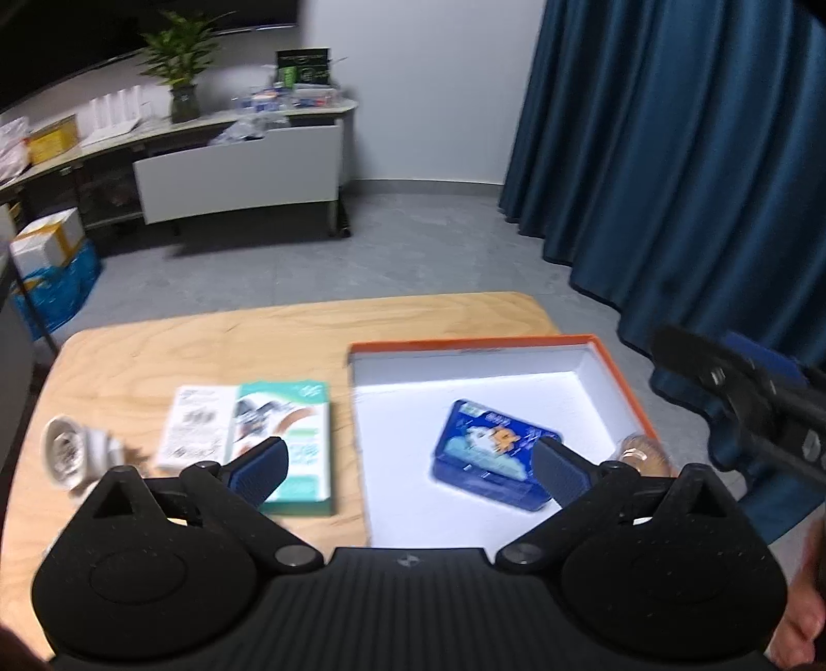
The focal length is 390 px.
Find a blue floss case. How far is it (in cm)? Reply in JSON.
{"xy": [490, 456], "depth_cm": 24.4}
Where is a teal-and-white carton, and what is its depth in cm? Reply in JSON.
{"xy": [303, 447], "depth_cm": 23.7}
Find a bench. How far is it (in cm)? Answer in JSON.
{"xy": [288, 336], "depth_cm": 35.3}
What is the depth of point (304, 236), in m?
1.217
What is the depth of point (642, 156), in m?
0.807
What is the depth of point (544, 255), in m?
1.285
